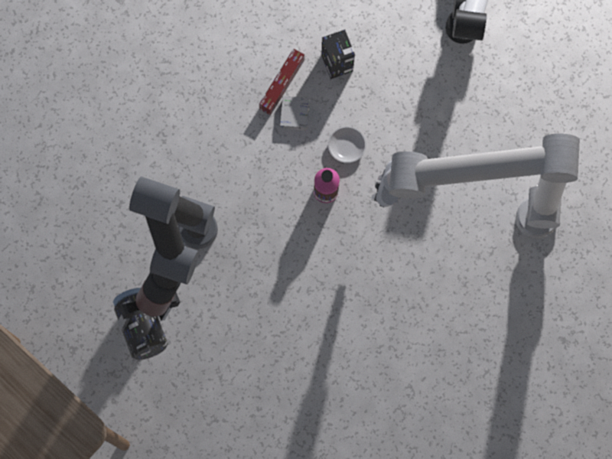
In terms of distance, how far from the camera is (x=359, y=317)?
10.958 ft

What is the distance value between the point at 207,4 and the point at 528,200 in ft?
3.300

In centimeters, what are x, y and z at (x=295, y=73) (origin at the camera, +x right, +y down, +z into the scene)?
(-2.7, -41.2, 347.6)

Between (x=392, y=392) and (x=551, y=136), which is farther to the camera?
(x=392, y=392)

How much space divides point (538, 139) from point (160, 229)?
120.4cm

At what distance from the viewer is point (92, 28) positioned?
3520 millimetres

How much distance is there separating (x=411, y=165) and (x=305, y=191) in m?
0.495

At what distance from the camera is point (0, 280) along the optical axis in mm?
3357

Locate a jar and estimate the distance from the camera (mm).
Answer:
[141, 330], 2968 mm

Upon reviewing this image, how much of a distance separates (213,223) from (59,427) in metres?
0.756

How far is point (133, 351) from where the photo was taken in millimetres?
2967

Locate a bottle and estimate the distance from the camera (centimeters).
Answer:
(326, 185), 329.2 centimeters

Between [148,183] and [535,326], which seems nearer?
[148,183]

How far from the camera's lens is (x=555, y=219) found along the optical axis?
3.247 metres

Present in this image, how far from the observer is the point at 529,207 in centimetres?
327.6

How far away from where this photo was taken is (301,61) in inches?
136.67

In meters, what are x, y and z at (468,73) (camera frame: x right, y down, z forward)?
(0.430, -0.414, 3.496)

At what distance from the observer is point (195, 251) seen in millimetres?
2758

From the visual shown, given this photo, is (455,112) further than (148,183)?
Yes
